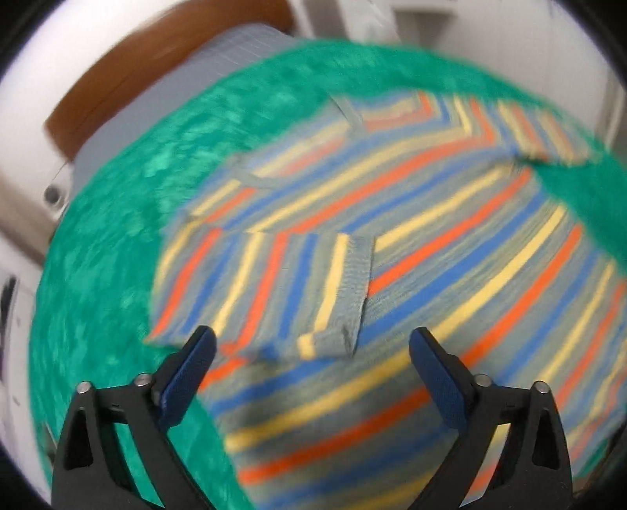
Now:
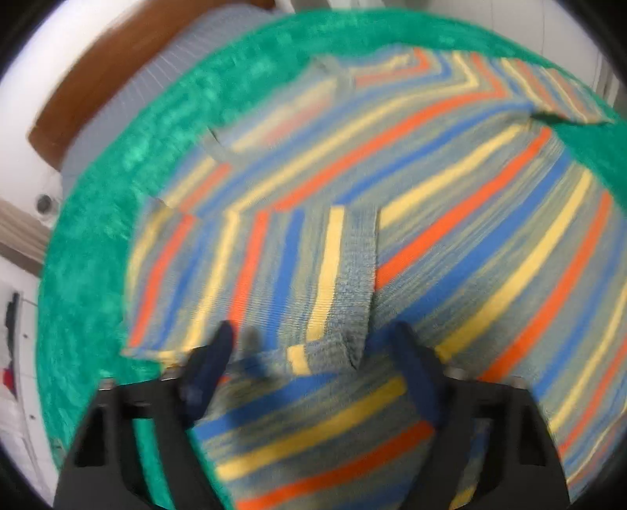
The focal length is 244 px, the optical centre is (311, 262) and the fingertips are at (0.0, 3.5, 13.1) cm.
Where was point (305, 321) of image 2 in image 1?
[313, 317]
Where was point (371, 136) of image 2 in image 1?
[375, 177]
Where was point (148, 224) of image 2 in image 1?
[180, 230]
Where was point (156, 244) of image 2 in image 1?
[186, 249]
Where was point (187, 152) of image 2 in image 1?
[213, 170]
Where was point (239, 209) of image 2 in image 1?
[262, 227]
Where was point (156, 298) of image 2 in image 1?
[183, 294]
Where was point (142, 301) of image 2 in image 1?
[170, 295]
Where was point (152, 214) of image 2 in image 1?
[184, 222]
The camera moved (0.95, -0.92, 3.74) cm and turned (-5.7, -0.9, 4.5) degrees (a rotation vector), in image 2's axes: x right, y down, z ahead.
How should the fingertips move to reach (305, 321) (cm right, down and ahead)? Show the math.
Match in image 1: (313, 317)
Lens distortion: small
Without the rotation = (313, 317) rotated by (5.7, 0.9, -4.5) degrees = (320, 292)
Disparity in y = 292 - 321 = -29 px
Pixels from centre = 292 - 262 = 30 px
Depth = (focal length * move down - pixels from centre * move ahead) / disparity = (244 * (-0.92) - 30 * 3.74) / (-29) = (-224.48 - 112.2) / (-29) = -336.68 / (-29) = 11.6 cm
Right of the camera = (x - centre x) * depth / focal length = (305 - 311) * 11.6 / 244 = -0.3 cm
Down from the camera = (y - centre y) * depth / focal length = (321 - 262) * 11.6 / 244 = 2.8 cm
Offset = (right, down, depth) - fingertips = (-0.3, 2.8, 11.6) - (0.0, 3.5, 13.1) = (-0.3, -0.7, -1.5) cm
Between the fingers? yes
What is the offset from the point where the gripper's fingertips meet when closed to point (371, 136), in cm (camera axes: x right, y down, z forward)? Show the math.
Match in image 1: (375, 177)
Lens distortion: too large to triangulate
Estimated depth ~ 15.1 cm
Right of the camera ~ 4.2 cm
Down from the camera ~ -8.8 cm
Offset = (right, down, depth) - fingertips = (4.2, -8.8, 15.1) - (0.0, 3.5, 13.1) = (4.2, -12.3, 2.0) cm
Between the fingers? no
